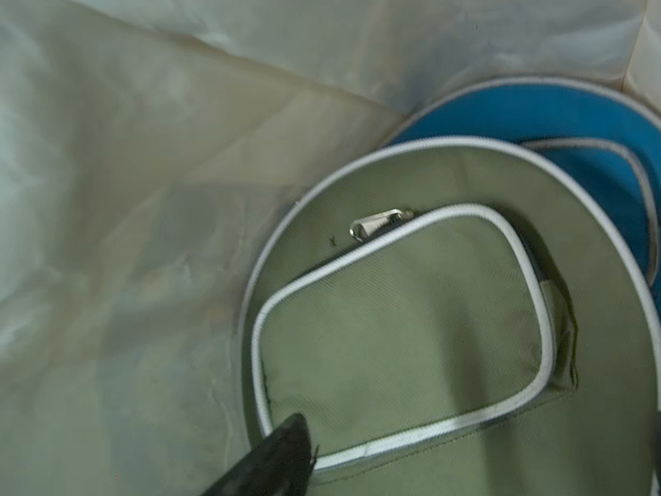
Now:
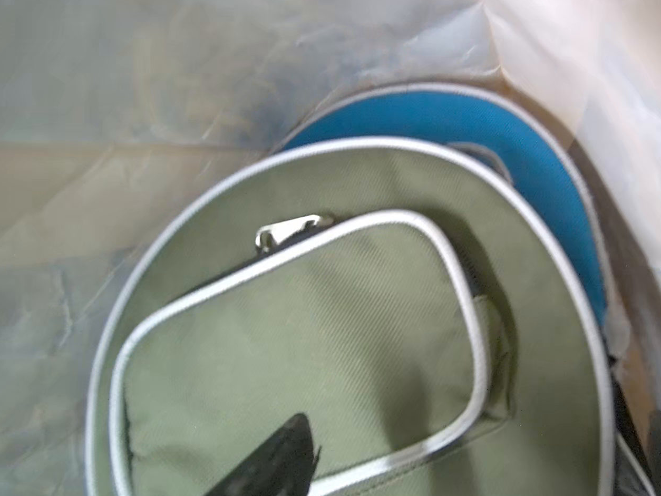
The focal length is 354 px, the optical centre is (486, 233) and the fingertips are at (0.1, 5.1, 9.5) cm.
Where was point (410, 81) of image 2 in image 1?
[543, 74]
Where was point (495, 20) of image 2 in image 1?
[650, 35]
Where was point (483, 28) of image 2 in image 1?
[630, 38]
